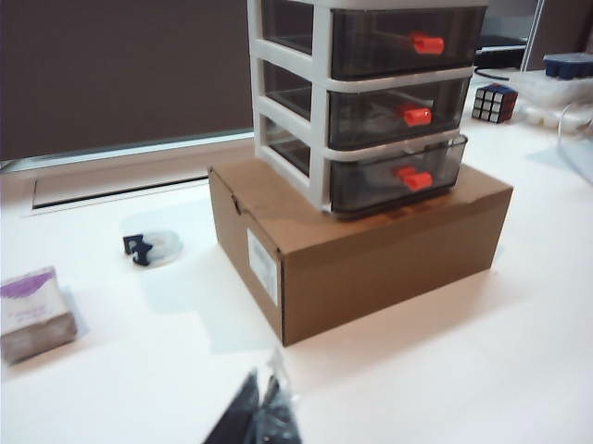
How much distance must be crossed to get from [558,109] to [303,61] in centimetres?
71.7

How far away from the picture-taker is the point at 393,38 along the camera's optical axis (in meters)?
0.28

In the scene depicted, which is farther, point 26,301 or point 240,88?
point 240,88

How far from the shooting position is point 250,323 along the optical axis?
1.188 ft

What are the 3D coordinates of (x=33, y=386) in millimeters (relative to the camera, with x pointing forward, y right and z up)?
(305, -196, -118)

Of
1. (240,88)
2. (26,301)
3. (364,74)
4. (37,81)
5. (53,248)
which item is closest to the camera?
(364,74)

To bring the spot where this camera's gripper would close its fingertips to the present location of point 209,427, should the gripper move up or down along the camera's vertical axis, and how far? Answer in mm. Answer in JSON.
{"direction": "down", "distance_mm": 97}

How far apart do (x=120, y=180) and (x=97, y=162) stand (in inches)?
3.44

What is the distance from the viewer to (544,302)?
1.280 feet

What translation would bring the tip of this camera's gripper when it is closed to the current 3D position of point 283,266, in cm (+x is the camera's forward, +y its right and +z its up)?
(20.6, -0.5, 0.6)

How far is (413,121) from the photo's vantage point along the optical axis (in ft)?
1.06

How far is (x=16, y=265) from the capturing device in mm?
428

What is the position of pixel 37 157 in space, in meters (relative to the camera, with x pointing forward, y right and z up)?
(0.641, -0.405, 0.099)

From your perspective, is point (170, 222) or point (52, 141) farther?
point (52, 141)

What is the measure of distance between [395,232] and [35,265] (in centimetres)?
35.9

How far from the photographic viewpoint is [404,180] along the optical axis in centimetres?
34.0

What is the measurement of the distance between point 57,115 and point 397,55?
0.54m

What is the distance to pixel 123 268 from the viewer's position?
0.42 meters

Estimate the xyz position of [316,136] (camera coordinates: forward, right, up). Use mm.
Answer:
(321, 9, 66)

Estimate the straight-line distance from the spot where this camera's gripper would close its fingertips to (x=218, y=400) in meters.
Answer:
0.23

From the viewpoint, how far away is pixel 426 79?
305mm

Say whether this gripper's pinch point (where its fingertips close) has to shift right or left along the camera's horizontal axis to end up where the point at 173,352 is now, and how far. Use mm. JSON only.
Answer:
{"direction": "left", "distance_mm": 94}

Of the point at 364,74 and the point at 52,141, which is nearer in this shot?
the point at 364,74

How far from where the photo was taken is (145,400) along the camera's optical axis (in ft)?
0.97

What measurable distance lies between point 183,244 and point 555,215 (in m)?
0.46

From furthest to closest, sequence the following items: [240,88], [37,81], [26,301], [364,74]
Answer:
[240,88] → [37,81] → [26,301] → [364,74]

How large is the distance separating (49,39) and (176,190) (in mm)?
265
